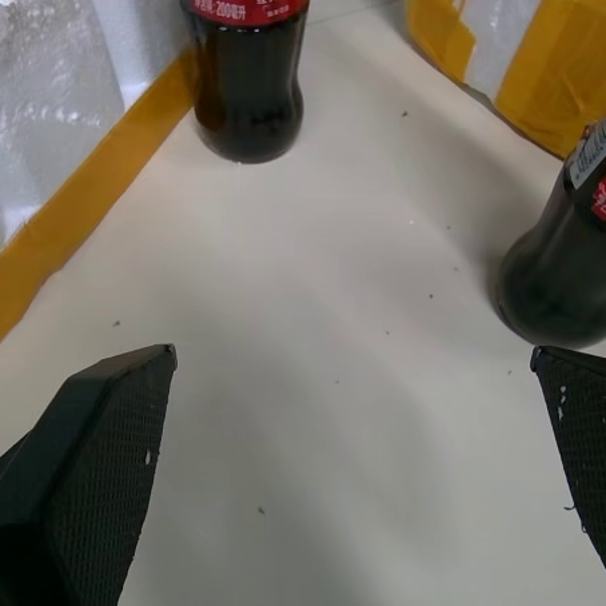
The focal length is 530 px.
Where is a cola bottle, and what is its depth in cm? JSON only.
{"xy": [248, 103], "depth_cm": 24.2}
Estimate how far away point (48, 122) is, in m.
0.201
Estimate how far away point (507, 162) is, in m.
0.275
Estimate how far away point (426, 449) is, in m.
0.200
